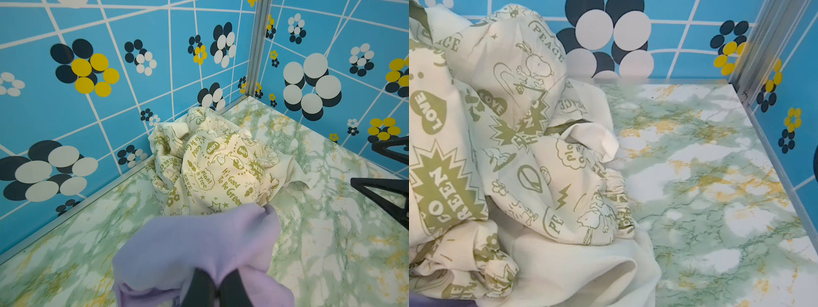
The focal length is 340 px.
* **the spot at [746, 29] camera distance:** 56.9 centimetres
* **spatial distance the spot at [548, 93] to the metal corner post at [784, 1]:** 34.8 centimetres
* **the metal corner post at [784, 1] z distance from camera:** 52.6 centimetres
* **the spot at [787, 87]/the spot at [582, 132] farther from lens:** the spot at [787, 87]
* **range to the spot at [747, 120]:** 52.2 centimetres
